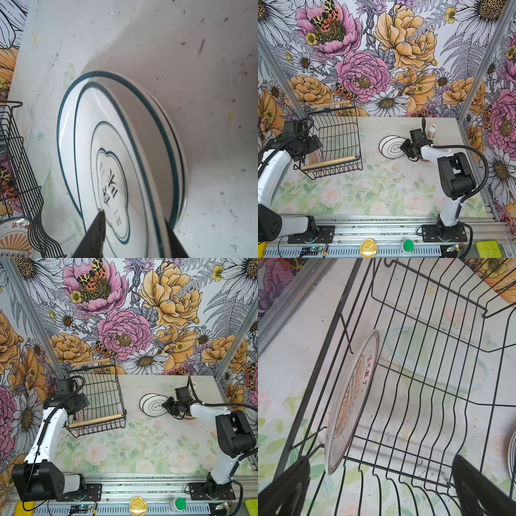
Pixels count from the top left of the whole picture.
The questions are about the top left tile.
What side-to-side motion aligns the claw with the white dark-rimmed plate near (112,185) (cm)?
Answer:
1.3 cm left.
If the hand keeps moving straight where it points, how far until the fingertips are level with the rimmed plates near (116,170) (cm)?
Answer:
Approximately 3.1 cm.
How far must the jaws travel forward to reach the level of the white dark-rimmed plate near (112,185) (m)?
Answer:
Approximately 0.032 m.
